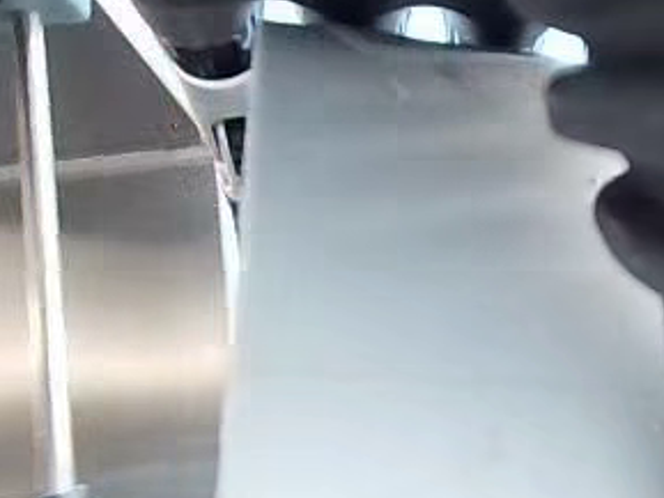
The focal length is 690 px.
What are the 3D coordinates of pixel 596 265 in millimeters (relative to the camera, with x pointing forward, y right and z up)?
(83, 33, -2)

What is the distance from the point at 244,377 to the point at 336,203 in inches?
0.93

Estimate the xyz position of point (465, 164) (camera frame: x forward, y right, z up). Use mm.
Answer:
(89, 17, 11)

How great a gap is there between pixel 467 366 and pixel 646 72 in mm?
41

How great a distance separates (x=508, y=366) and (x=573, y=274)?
1.4 cm

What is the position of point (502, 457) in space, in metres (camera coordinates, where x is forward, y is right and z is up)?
(0.080, 0.020, -0.025)

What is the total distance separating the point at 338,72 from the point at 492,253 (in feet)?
0.104

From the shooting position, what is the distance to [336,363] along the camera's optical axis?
8.3cm

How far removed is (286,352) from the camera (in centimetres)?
8.4

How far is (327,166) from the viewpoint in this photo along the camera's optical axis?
0.299ft

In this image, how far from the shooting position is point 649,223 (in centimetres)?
6.3

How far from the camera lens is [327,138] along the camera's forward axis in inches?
3.64

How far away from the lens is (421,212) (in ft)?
0.289

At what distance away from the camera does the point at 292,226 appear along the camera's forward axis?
89 mm

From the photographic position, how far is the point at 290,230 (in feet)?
0.292

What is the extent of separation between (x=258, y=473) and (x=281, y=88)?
0.049 meters

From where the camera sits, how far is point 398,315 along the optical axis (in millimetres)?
84
